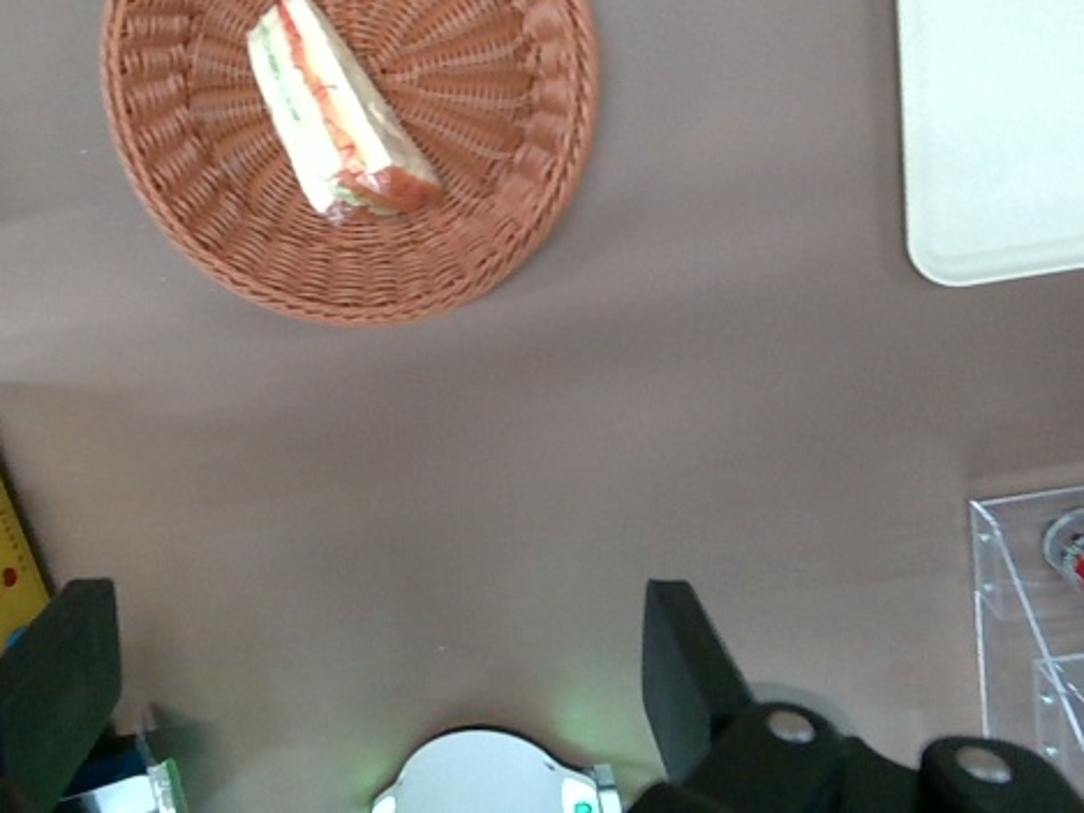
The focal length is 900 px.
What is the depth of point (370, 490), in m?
0.662
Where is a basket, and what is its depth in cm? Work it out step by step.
Pixel: (172, 183)
Opposite edges: (102, 68), (597, 68)
Size in pixels = 597 − 102 = 495 px
Physical size ≈ 29.2 cm
Depth = focal length × physical size / size in pixels = 900 × 29.2 / 495 = 53.1 cm
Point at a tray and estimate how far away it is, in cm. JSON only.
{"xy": [1050, 45], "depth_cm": 53.1}
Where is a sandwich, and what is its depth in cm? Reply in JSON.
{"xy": [338, 114], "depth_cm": 49.0}
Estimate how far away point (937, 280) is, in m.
0.578
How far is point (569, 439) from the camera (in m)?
0.637
